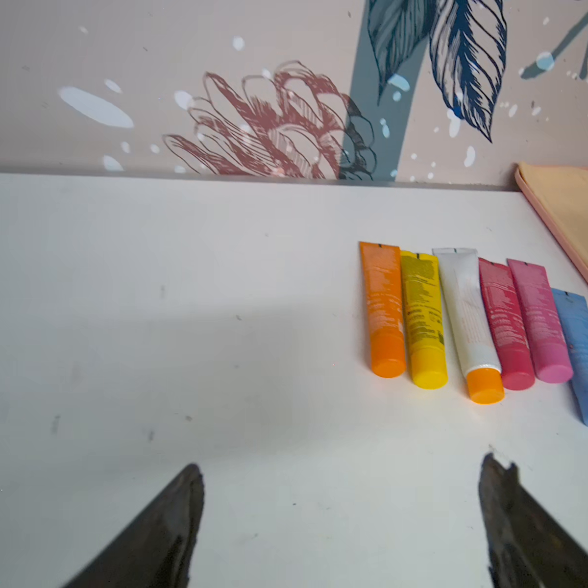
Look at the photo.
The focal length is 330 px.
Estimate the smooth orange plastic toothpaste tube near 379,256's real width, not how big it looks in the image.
Around 0.033 m.

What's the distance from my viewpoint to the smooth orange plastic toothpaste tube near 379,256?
Around 0.359 m.

